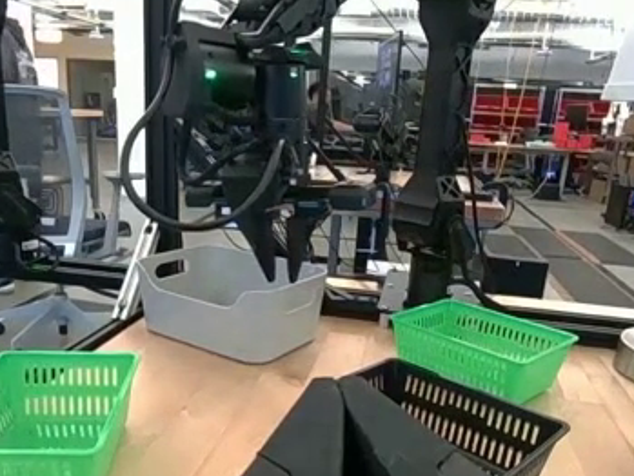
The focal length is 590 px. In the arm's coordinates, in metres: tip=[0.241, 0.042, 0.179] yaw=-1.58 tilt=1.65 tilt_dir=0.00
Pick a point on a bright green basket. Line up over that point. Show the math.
Bright green basket: pixel (22, 395)
Going straight down, the gripper lands: below the image
Gap right in the image ≈ -0.218 m
Gap up in the image ≈ 0.336 m
Image right, in the arm's axes = (cos(yaw), sin(yaw)) = (cos(-1.58), sin(-1.58)) = (-0.009, -1.000)
Image up, in the arm's axes = (-sin(yaw), cos(yaw)) = (1.000, -0.009)
Move = gap right × image right + gap up × image up = -0.218 × (-0.009, -1.000) + 0.336 × (1.000, -0.009) = (0.338, 0.215) m
Target = tip + move = (0.241, 0.042) + (0.338, 0.215) = (0.579, 0.257) m
Distance to move = √(0.338² + 0.215²) = 0.401 m
Lined up before moving (within 0.02 m)? 0.401 ≥ 0.02, so no
